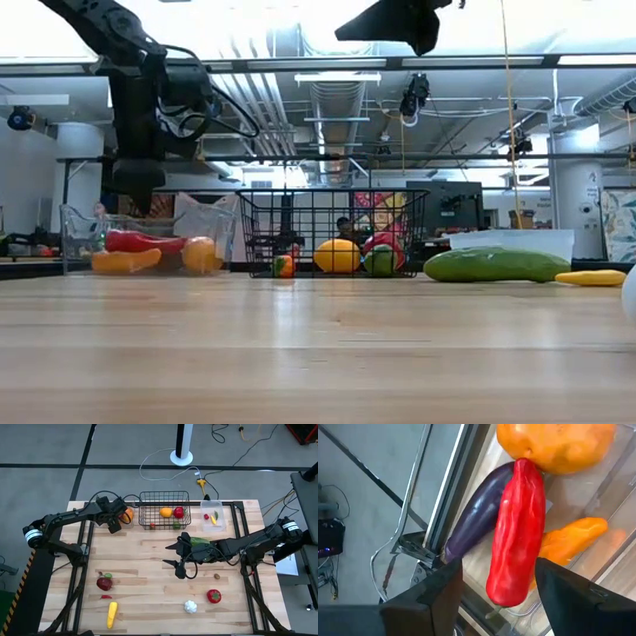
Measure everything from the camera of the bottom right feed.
Operator: Would a move to the left bring the gripper in line with the red pepper at pixel <518, 536>?
Robot: No
Operator: how far do I still have to push forward to be even with the red pepper at pixel <518, 536>
(Unit: cm) Round it. Tell me briefly.
Robot: Still 4 cm.
